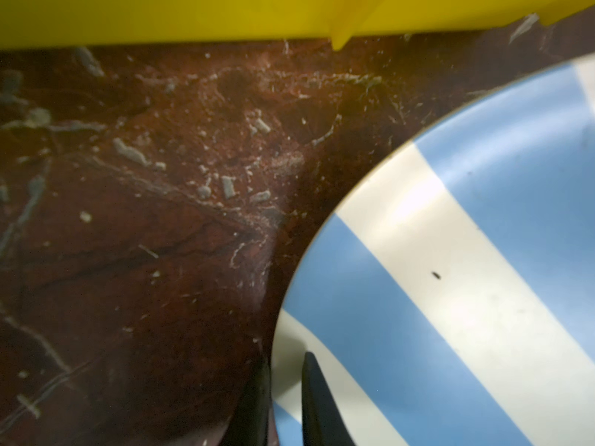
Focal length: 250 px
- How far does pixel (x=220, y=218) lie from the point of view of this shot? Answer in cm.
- 8.8 cm
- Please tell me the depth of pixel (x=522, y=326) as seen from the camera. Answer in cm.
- 8.2 cm
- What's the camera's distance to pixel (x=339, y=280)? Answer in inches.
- 3.4 in
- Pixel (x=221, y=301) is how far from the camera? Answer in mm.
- 91 mm
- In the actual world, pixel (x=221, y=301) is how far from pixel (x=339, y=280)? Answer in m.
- 0.043 m
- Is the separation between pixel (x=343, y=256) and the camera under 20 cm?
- Yes
